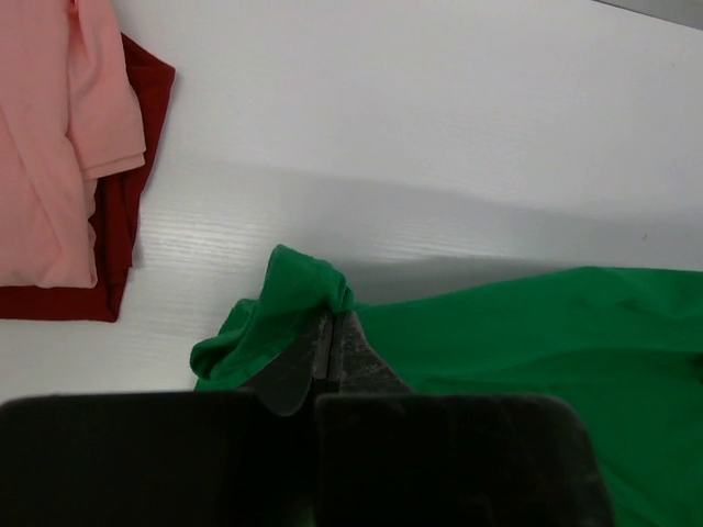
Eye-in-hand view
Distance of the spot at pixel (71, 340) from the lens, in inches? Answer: 11.6
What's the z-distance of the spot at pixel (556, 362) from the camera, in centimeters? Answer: 33.9
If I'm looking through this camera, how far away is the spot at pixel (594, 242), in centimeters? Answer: 36.1
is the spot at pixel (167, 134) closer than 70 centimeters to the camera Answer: yes
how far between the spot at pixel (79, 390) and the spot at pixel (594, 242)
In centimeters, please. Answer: 41.5
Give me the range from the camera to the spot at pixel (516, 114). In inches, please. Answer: 13.6
